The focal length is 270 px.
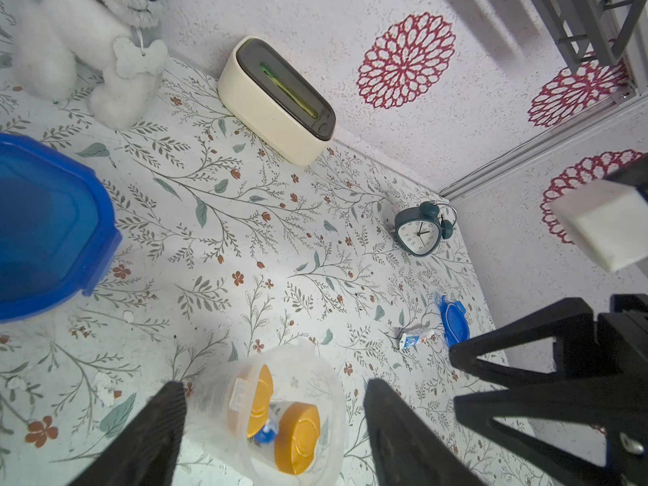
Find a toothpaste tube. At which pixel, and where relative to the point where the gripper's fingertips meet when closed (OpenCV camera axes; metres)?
[413,340], offset (0.158, 0.102, 0.387)

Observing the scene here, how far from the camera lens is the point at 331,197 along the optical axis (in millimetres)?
497

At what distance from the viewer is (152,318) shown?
9.51 inches

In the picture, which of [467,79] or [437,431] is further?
[467,79]

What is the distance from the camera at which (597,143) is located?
2.344 feet

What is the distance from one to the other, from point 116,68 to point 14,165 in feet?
0.507

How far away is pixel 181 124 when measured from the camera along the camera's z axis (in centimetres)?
33.9

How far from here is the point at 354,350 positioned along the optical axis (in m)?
0.401

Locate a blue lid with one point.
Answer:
(454, 324)

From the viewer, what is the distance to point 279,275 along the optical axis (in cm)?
36.0

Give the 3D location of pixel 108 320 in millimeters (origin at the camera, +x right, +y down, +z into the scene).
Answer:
(-193, 65, 217)

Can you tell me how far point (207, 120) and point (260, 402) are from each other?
0.353m

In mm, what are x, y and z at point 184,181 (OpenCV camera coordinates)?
(-173, -71, 313)

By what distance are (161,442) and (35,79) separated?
1.086 ft

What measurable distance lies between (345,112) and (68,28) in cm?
47.6

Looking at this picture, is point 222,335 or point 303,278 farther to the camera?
point 303,278

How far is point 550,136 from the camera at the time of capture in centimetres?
75.2

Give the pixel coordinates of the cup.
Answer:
(316, 378)

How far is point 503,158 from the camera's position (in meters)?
0.813

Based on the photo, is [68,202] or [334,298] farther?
[334,298]
